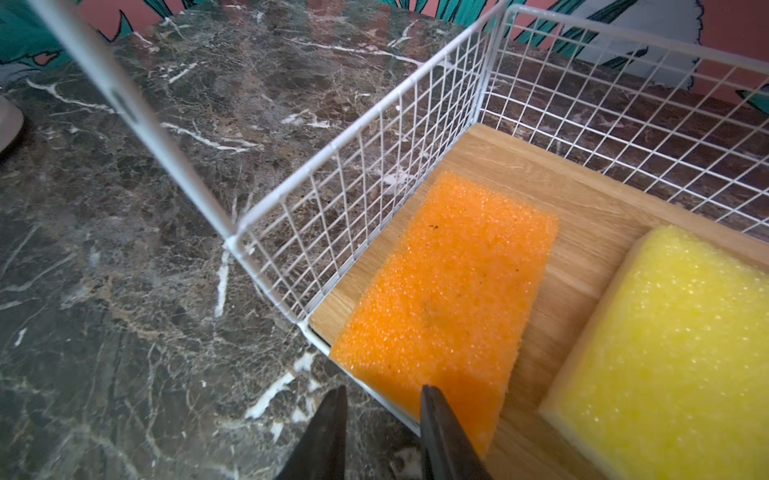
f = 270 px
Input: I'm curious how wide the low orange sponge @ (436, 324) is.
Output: approximately 6.6 centimetres
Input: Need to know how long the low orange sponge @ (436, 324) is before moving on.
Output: approximately 11.4 centimetres
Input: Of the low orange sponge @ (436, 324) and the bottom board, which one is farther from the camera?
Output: the bottom board
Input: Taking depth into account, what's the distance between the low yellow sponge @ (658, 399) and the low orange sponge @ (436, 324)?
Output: approximately 8.4 centimetres
